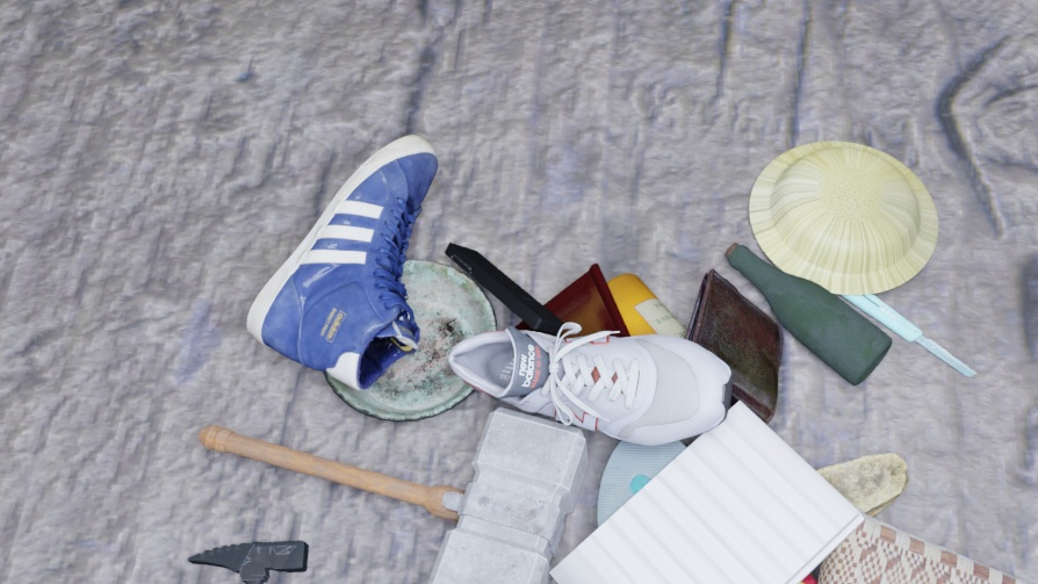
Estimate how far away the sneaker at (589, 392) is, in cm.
84.3
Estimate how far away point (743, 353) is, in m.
0.92
